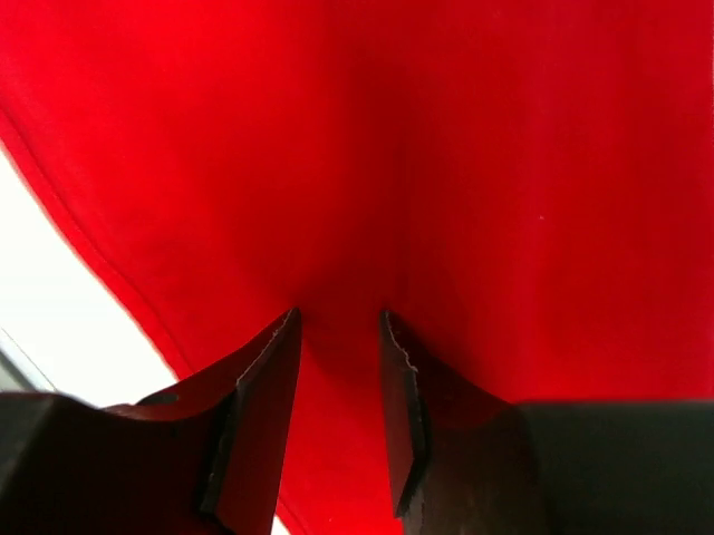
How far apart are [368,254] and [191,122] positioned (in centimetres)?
6.7

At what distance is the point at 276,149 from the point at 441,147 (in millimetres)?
48

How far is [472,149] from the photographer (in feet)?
0.370

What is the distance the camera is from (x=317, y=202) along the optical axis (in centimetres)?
13.1

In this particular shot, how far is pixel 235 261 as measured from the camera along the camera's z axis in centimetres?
14.9

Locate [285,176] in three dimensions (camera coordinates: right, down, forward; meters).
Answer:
(-0.022, -0.029, 0.130)

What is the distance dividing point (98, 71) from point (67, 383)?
0.490 feet

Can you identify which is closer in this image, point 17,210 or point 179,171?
point 179,171

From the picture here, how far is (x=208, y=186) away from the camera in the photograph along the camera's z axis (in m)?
0.139

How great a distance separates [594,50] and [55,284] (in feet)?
0.668

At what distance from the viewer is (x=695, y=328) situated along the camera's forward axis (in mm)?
113

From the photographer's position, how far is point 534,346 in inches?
5.17

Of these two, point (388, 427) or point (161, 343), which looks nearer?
point (388, 427)

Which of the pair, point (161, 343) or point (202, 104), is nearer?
point (202, 104)

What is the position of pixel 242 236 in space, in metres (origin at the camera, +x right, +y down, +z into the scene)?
(-0.038, -0.012, 0.144)

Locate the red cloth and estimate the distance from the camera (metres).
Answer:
(502,167), 0.113 metres

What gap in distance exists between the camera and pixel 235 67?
0.120m

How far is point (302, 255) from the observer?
14.0 centimetres
